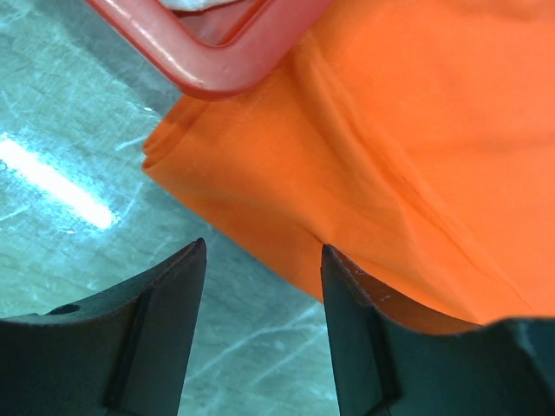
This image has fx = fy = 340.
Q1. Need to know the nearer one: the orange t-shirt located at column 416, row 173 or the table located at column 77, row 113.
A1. The table

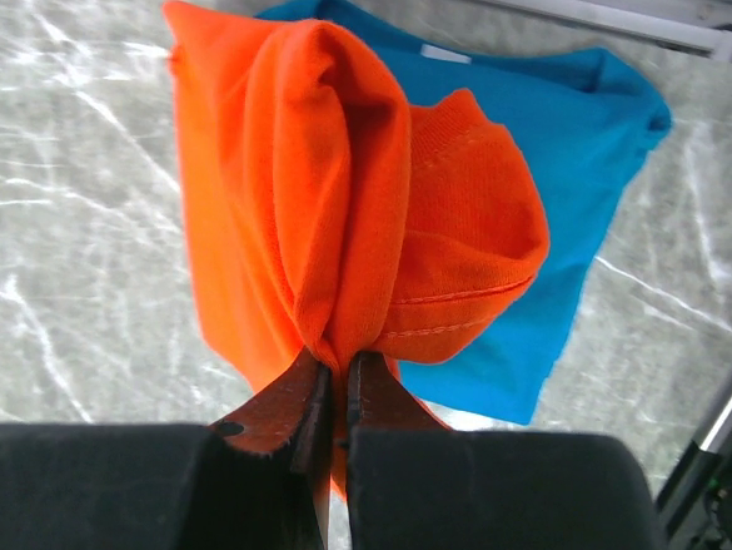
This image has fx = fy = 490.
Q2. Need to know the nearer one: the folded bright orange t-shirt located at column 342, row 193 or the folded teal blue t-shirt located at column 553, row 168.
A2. The folded bright orange t-shirt

